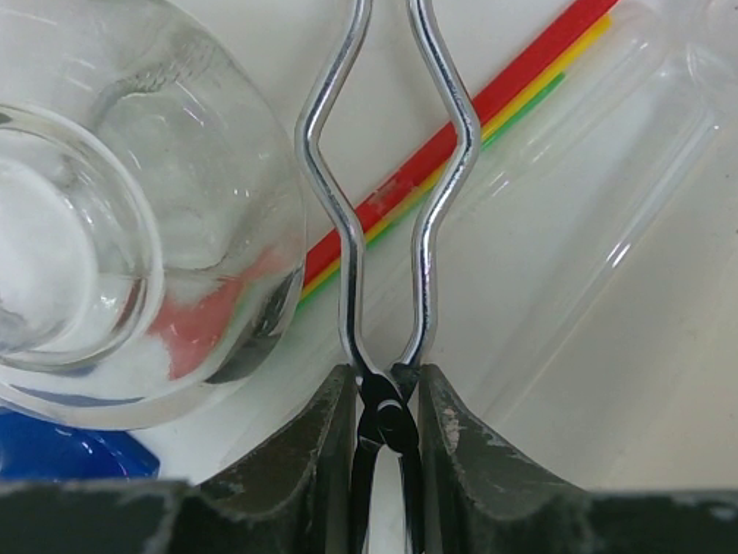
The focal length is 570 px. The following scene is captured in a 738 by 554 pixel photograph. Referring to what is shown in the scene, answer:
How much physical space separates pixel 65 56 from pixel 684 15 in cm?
11.3

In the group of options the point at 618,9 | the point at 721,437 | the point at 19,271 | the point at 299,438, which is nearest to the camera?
the point at 19,271

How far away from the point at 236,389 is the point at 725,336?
0.125 m

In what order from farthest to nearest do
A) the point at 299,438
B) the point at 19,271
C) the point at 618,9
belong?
1. the point at 618,9
2. the point at 299,438
3. the point at 19,271

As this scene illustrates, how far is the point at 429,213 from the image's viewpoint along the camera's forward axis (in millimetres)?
130

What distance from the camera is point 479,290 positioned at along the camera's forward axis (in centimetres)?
13.8

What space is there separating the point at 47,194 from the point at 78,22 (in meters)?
0.029

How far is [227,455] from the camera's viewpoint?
0.163m

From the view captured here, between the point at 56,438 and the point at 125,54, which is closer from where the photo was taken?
the point at 125,54

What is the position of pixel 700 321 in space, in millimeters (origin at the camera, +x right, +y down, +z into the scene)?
(80, 11, 133)

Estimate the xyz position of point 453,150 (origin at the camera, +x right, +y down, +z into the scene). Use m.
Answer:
(0.018, -0.028, 0.125)

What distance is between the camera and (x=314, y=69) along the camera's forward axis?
0.412 ft

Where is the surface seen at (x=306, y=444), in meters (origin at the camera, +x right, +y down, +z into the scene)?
(-0.010, 0.027, 0.092)

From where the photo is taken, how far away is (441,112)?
0.125 metres

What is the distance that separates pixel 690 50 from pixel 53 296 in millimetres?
124

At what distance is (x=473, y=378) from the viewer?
14.6 centimetres

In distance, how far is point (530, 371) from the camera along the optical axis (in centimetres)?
14.3

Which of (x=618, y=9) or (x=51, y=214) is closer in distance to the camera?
(x=51, y=214)

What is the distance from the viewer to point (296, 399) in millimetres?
154

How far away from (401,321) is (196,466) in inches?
3.01

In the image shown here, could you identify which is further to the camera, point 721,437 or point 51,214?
point 721,437

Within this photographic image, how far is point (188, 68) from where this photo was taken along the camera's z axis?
94 millimetres

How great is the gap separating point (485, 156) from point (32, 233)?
0.293 feet
